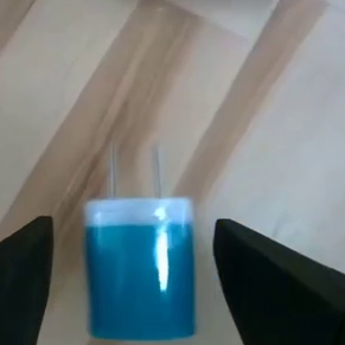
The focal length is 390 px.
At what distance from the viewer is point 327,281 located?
7.5cm

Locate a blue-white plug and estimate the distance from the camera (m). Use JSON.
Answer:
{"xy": [141, 267], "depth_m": 0.095}

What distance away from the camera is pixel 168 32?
0.457 feet

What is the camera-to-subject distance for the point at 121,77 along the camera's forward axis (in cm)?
13.4

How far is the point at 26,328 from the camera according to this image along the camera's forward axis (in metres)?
0.078

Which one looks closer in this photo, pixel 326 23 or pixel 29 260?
pixel 29 260

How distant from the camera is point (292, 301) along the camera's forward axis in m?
0.075

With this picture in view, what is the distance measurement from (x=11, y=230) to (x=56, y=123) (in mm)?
39

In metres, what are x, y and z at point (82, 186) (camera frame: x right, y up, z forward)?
(-0.030, -0.005, 0.125)

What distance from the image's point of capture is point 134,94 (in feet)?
0.438

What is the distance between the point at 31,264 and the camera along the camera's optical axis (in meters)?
0.079

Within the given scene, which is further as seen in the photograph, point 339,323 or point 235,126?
point 235,126

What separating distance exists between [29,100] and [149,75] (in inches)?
1.71

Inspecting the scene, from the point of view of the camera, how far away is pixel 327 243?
0.134 m

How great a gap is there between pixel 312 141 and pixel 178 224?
64mm

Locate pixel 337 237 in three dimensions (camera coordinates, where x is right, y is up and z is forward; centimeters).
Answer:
(5.1, -2.1, 13.5)

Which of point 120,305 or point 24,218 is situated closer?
point 120,305

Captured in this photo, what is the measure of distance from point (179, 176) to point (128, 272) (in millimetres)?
45
